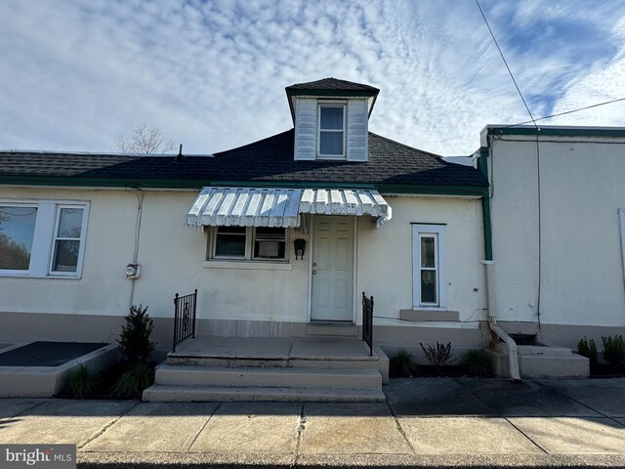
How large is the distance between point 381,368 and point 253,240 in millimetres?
3491

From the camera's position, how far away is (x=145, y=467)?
336 centimetres

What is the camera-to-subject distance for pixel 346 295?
23.5ft

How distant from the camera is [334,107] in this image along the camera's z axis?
324 inches

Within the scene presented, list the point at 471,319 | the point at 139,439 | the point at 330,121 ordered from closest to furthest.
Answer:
the point at 139,439 < the point at 471,319 < the point at 330,121

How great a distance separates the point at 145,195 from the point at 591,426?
810 centimetres

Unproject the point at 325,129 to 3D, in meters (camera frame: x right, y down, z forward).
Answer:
(0.31, -2.49, 8.14)

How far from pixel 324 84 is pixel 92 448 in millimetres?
7905

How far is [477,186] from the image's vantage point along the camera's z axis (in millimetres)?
6844

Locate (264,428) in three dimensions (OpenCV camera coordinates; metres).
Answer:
(-0.57, 2.30, 4.09)

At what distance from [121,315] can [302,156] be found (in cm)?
504

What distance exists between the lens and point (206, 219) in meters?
5.98

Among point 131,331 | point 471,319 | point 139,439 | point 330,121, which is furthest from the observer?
point 330,121

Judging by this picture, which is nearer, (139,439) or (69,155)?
(139,439)

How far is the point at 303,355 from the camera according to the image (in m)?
5.56

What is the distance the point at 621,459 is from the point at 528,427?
2.86 ft

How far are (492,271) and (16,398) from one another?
325 inches

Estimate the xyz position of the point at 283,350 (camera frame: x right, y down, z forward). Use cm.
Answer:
(-49, 198, 589)

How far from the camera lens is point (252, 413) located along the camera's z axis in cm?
449

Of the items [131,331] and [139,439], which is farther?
[131,331]

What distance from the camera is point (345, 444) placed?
3.73 meters

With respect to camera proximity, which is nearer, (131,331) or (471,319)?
(131,331)

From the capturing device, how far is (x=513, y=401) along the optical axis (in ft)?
16.5
